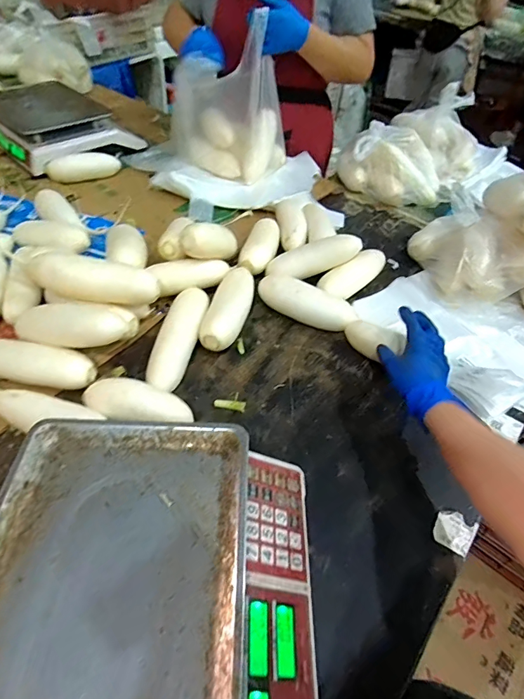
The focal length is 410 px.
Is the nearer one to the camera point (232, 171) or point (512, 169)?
point (232, 171)

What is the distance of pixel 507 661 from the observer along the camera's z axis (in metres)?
1.101

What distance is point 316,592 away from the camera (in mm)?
450

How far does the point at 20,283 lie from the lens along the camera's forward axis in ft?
2.192

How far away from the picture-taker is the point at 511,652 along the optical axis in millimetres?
1117

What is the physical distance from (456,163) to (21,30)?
1553 millimetres

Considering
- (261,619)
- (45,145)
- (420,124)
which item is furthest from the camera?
(420,124)

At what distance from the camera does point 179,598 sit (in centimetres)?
36.7

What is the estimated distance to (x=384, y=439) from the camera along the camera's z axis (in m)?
0.590

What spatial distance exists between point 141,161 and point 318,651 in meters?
1.164

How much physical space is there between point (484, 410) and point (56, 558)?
581mm

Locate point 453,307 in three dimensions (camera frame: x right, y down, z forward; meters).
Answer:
(0.355, -0.077, 0.764)

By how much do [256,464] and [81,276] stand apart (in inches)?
14.75

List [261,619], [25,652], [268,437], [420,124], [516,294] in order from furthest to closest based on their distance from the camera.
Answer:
[420,124] → [516,294] → [268,437] → [261,619] → [25,652]

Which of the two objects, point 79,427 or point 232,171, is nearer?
point 79,427

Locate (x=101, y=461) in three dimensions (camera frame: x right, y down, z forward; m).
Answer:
(-0.175, 0.123, 0.451)

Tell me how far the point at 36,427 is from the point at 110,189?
0.727 m

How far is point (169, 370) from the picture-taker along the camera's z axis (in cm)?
61.5

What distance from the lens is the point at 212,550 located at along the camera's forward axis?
15.57 inches

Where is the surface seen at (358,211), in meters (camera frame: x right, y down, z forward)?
(0.235, -0.338, 1.007)

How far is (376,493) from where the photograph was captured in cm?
54.0

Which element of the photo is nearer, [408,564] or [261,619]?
[261,619]

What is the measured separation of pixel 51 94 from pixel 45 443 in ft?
3.535
